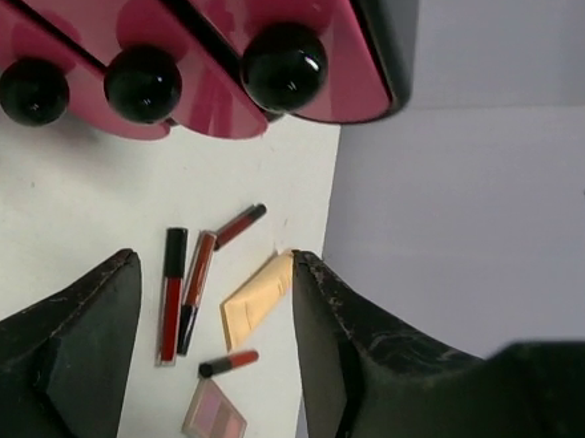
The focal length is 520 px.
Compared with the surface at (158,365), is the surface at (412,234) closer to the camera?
No
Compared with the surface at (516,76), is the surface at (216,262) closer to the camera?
Yes
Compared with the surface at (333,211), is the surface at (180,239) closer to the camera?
Yes
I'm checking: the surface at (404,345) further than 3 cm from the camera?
Yes
